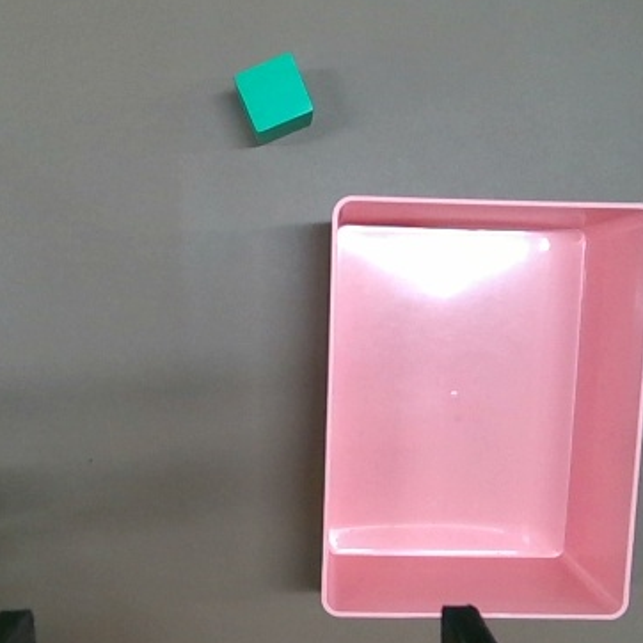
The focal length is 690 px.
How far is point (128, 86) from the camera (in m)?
0.587
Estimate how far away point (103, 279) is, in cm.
60.6
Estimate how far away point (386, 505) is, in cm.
63.2
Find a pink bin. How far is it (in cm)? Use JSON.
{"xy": [491, 320], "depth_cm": 61.1}
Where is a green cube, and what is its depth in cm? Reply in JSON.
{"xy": [270, 87], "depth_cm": 54.7}
